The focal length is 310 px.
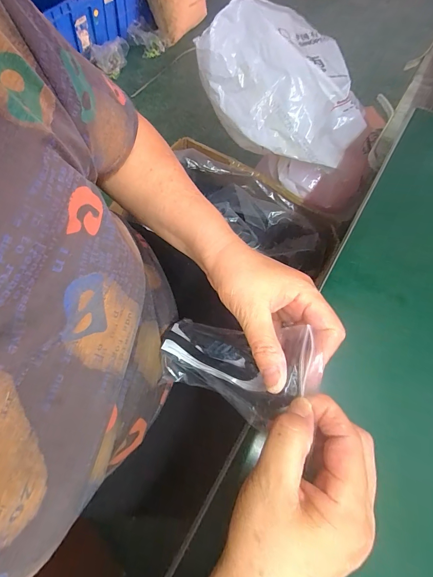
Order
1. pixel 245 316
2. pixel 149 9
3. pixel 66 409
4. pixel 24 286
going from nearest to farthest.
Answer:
pixel 24 286 < pixel 66 409 < pixel 245 316 < pixel 149 9

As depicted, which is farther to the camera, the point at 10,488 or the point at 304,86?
the point at 304,86

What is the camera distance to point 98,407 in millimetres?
230

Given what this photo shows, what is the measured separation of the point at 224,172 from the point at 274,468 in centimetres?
74.8

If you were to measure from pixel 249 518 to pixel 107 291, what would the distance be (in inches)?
6.46

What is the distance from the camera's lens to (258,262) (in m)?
0.274

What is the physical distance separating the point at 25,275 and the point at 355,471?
226 millimetres

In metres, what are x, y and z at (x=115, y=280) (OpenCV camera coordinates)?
(-0.077, -0.009, 0.224)

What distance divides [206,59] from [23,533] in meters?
0.873

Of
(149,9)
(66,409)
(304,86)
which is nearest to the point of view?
(66,409)

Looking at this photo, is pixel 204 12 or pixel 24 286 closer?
pixel 24 286

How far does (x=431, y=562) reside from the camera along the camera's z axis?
0.302m

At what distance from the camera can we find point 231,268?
0.269 meters

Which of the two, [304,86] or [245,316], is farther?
[304,86]

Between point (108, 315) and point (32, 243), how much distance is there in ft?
0.278

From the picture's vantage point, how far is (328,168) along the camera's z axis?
2.522ft

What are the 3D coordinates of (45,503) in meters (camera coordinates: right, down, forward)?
(-0.103, 0.123, 0.193)

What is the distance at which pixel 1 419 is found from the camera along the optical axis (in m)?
0.168

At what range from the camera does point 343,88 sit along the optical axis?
76.0 centimetres

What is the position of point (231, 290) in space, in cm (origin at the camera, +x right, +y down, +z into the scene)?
(1.0, -0.4, 26.6)

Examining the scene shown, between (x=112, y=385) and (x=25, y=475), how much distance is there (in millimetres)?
75

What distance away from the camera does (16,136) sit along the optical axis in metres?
0.137

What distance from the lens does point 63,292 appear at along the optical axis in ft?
0.600
